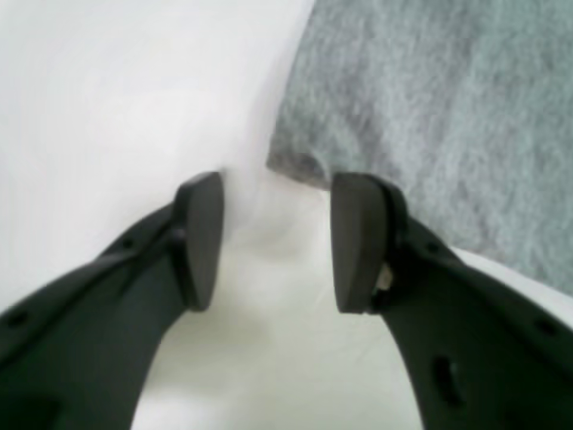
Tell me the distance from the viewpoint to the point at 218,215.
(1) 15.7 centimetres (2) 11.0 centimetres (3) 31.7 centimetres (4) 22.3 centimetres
2
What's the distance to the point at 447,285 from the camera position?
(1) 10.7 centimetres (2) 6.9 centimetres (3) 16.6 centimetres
2
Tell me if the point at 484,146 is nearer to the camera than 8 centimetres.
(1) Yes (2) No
2
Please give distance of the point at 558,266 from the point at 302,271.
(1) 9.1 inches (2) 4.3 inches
2
